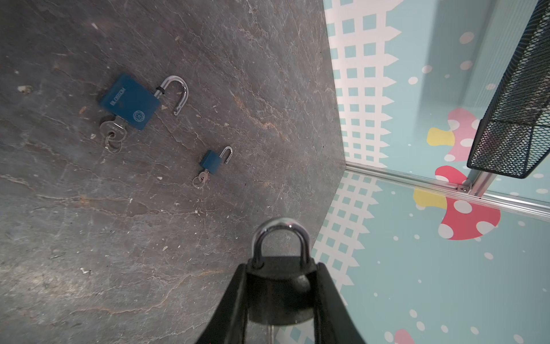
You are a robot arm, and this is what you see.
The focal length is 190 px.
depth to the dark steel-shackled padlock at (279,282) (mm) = 81
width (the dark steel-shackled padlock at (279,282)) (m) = 0.03
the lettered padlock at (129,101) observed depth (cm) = 18
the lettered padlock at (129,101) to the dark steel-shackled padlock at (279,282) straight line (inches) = 8
